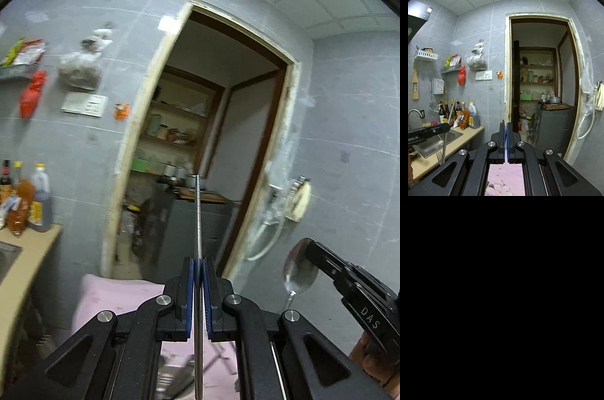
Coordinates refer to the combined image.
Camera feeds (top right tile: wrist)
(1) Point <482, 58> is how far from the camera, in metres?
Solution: Around 0.757 metres
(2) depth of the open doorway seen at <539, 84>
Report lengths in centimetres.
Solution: Around 197.3 centimetres
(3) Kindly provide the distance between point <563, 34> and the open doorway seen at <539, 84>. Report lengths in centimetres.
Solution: Around 123.1 centimetres
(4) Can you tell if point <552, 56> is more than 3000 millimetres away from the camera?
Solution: No
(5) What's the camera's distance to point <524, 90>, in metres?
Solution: Around 2.059 metres
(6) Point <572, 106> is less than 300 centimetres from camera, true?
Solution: Yes
